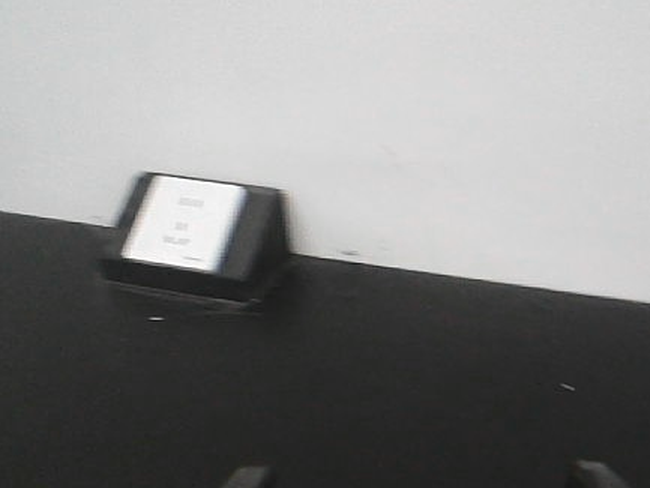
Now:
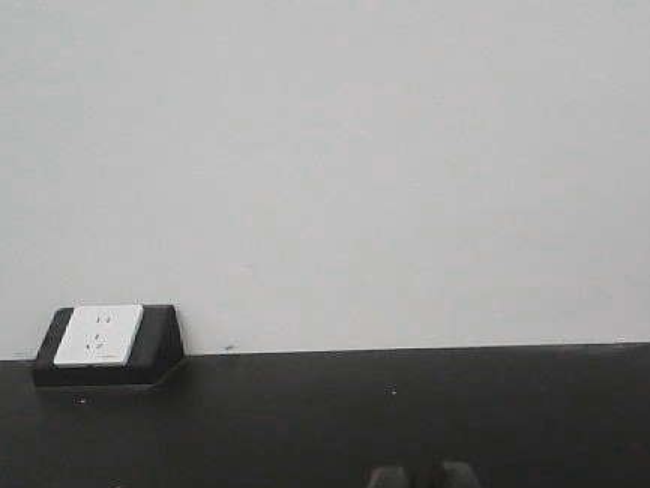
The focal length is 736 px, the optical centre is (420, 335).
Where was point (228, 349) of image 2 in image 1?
[348, 254]
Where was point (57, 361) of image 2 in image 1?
[128, 253]
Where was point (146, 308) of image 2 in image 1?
[247, 193]
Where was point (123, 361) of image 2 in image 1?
[211, 268]
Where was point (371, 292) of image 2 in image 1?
[554, 212]
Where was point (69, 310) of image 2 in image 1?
[151, 177]
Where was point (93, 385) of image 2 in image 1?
[173, 290]
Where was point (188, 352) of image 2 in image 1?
[295, 250]
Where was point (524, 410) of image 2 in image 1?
out of view
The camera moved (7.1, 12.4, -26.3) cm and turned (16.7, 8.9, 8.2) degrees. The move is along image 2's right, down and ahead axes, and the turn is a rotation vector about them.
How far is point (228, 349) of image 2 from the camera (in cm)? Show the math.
In image 1: (348, 254)
Lens distortion: small
With the camera's turn undone = (348, 254) rotated by (-16.7, -8.9, -8.2) degrees = (232, 491)
Shift in y = 491 - 349 = 142 px
Pixels from centre = 491 - 335 = 156 px
Depth = (focal length × move down - pixels from centre × move ahead) / shift = (736 × 12.4 - 156 × (-26.3)) / 142 = (9126.4 - (-4102.8)) / 142 = 13229.2 / 142 = 93.2 cm
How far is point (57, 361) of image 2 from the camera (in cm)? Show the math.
In image 1: (128, 253)
Lens distortion: small
With the camera's turn undone = (128, 253) rotated by (-16.7, -8.9, -8.2) degrees = (-16, 527)
Shift in y = 527 - 361 = 166 px
Pixels from centre = 527 - 335 = 192 px
Depth = (focal length × move down - pixels from centre × move ahead) / shift = (736 × 12.4 - 192 × (-26.3)) / 166 = (9126.4 - (-5049.6)) / 166 = 14176 / 166 = 85.4 cm
